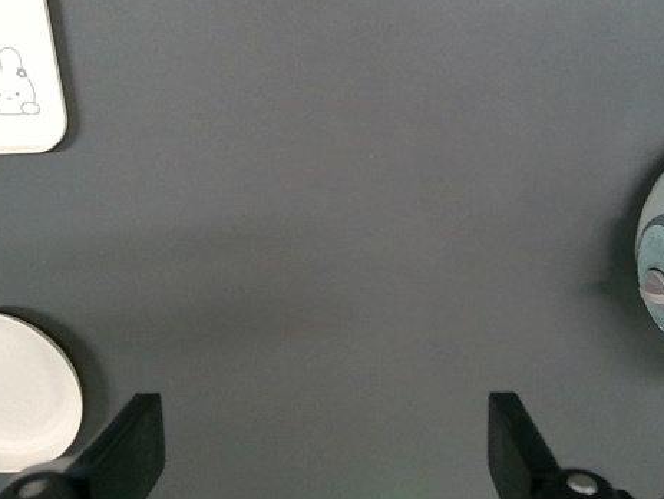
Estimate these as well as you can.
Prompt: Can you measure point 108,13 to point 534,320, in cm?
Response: 51.6

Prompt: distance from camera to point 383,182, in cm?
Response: 54.1

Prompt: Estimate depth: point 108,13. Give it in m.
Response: 0.502

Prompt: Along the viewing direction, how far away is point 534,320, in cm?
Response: 58.2

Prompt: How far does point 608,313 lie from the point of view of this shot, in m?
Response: 0.575

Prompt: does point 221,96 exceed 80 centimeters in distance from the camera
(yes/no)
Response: No.

